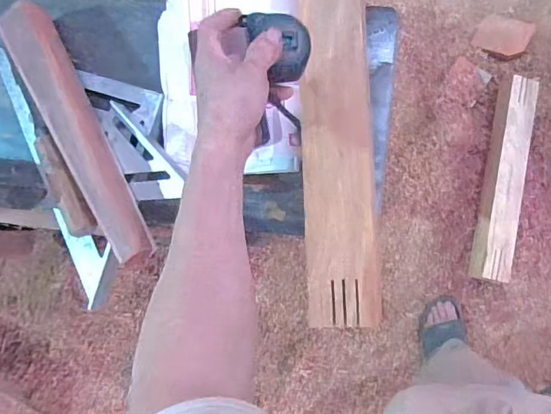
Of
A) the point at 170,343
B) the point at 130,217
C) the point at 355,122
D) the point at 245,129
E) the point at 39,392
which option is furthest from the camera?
the point at 39,392

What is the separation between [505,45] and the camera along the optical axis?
1198 millimetres

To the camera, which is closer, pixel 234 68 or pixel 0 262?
pixel 234 68

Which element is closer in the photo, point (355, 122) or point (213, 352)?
point (213, 352)

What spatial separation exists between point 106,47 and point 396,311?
36.83 inches

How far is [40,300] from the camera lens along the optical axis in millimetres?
1511

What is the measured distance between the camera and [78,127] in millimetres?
611

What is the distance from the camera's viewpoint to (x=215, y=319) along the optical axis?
37.0 centimetres

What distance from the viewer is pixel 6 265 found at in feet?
5.169

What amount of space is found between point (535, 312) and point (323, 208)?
0.929 metres

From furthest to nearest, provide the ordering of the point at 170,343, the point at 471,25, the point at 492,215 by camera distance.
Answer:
the point at 471,25
the point at 492,215
the point at 170,343

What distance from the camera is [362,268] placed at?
0.490m

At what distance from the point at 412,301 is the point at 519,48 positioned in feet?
2.535

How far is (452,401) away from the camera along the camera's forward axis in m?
0.480

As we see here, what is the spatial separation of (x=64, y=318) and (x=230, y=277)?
48.37 inches

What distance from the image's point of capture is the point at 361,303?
1.606 ft

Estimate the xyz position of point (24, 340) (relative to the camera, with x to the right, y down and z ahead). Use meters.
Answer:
(-0.756, 0.411, 1.538)

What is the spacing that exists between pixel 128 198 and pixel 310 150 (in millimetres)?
239

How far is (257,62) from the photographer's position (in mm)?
408

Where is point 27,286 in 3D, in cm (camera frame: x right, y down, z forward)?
(-75.4, 24.5, 154.4)

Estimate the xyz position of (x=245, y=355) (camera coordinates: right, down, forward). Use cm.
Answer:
(-2.3, 12.2, 38.4)

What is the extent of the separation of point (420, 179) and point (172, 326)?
0.960 meters
